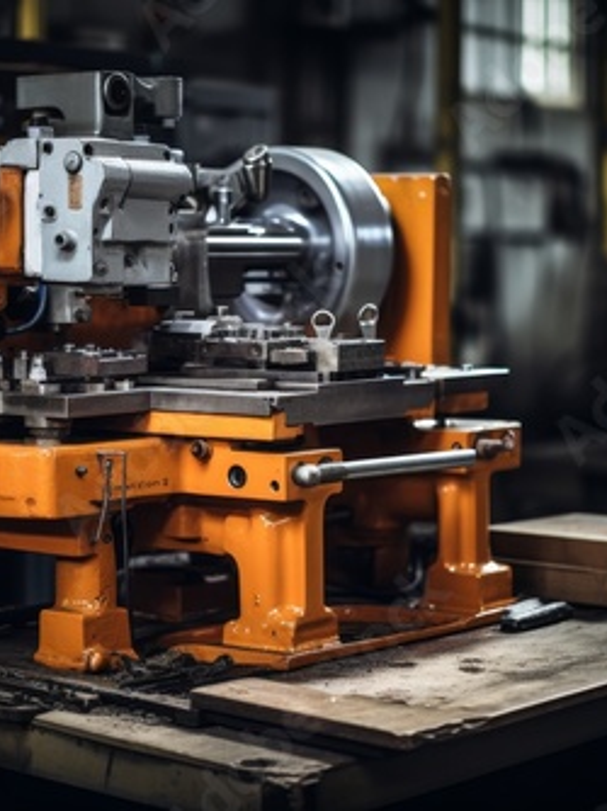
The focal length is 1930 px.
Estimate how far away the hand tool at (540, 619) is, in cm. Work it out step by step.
Edge pixels: (499, 623), (573, 611)
Real size across the line of sight: about 12.3 cm
Apparent size = sqrt((573 - 499)^2 + (623 - 611)^2) = 75 px
Distance from the camera = focal length * real size / apparent size = 1930 * 12.3 / 75 = 316.5 cm
